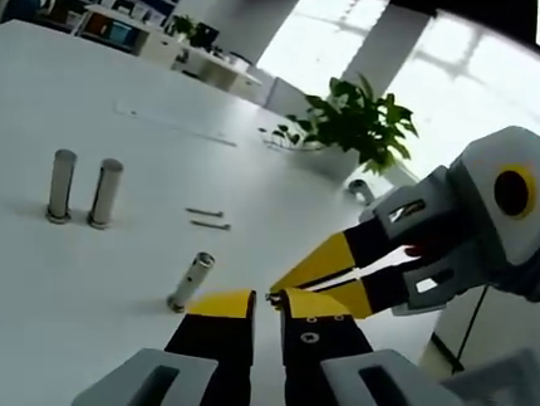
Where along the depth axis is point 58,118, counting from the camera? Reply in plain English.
About 28 cm.
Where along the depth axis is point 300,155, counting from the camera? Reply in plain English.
About 92 cm.
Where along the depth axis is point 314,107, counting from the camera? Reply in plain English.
About 81 cm.
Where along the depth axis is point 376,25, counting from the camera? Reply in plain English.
About 251 cm.
